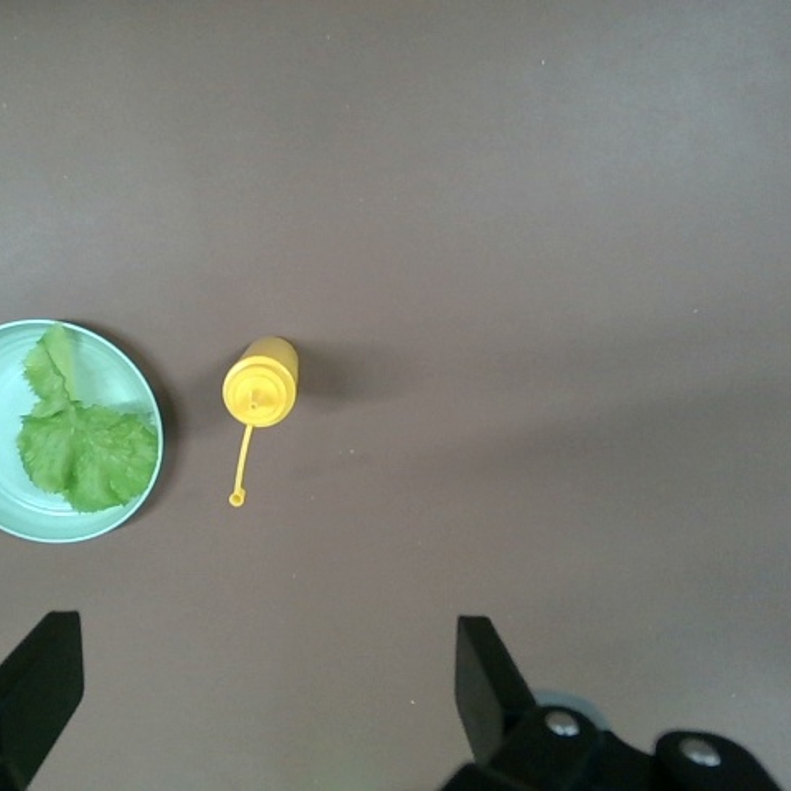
Sideways adjustment for the yellow squeeze bottle (inches)? Reply in plain English. The horizontal offset in the image from the tool tip to the yellow squeeze bottle is 0.9 inches to the left.
Is the lettuce leaf located at column 91, row 454 located on the left relative to the gripper in this image? Yes
In the hand cam, gripper up or down to aim squarely at the yellow squeeze bottle? Reply in plain English. To be aimed dead at the yellow squeeze bottle, I should move in my camera view up.
